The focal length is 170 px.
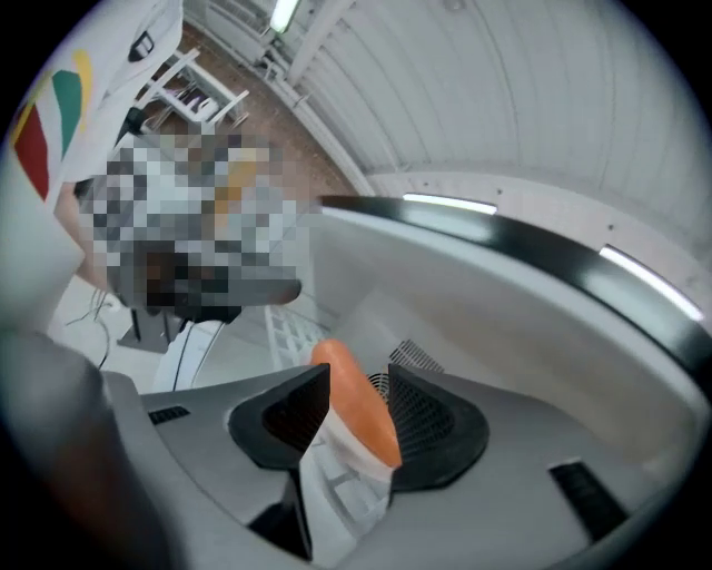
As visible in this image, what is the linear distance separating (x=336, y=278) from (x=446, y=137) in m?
1.99

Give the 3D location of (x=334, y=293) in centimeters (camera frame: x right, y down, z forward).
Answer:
(-4.0, 1.7, 30.0)

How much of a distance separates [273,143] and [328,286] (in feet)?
9.49

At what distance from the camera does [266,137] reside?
1.81m

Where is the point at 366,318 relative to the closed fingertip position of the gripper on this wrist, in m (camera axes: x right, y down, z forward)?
(0.025, 0.013, 0.204)

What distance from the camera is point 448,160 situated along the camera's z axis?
1.48 meters

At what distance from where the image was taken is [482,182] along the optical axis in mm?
1222

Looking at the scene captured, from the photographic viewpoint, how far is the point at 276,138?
6.199ft

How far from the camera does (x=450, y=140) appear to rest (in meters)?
1.26

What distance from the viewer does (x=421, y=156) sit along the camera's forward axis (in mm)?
1690

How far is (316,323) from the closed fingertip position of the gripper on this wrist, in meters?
0.21

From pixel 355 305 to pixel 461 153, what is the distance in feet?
6.52

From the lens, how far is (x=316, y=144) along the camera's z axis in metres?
2.21

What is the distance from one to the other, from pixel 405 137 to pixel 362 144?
868 mm

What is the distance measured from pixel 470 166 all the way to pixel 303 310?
1978 mm

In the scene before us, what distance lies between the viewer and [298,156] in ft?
7.16

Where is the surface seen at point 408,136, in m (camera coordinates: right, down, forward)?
(0.606, -1.716, 1.539)

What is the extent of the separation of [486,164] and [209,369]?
2186mm

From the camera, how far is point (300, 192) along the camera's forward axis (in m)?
2.46

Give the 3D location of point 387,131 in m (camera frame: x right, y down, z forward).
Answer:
(0.385, -1.891, 1.655)
